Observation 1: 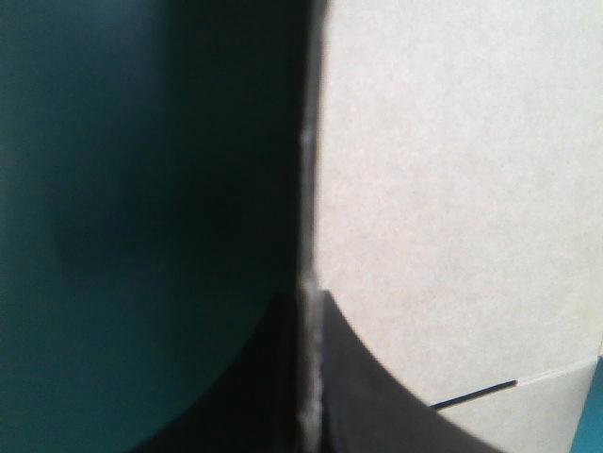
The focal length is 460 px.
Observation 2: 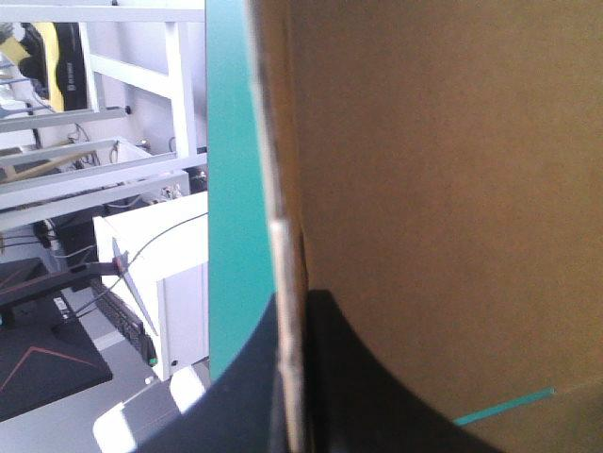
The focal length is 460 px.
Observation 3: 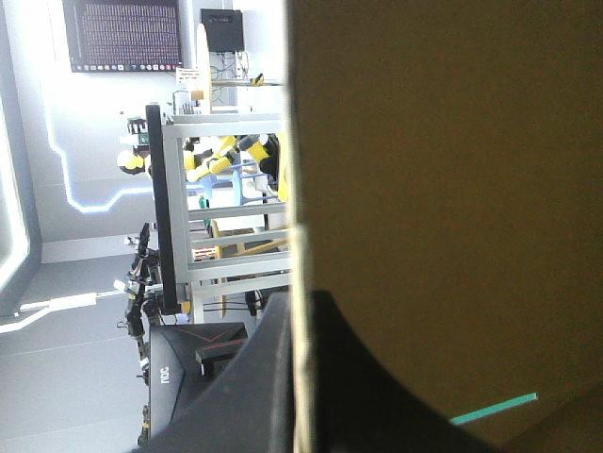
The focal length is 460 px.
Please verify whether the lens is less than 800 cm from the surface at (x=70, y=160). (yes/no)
yes
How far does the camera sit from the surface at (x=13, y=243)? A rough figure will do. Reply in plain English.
That's 408 cm.
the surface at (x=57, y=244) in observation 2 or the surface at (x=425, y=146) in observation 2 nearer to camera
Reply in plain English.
The surface at (x=425, y=146) in observation 2 is nearer.
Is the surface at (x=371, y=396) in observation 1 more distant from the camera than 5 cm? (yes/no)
yes
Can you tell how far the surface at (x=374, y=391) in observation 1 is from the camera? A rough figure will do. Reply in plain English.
It's roughly 7 cm from the lens.
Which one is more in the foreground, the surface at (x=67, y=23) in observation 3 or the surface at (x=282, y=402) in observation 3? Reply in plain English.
The surface at (x=282, y=402) in observation 3 is nearer the lens.
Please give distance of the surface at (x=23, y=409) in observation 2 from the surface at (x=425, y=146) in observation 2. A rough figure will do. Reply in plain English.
roughly 131 cm
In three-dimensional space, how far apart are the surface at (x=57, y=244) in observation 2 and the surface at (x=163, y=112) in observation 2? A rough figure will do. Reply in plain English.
Approximately 73 cm.
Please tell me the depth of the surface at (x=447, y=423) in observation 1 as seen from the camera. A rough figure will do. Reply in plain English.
Around 6 cm.
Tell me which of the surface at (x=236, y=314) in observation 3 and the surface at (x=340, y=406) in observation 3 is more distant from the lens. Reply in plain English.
The surface at (x=236, y=314) in observation 3 is deeper.
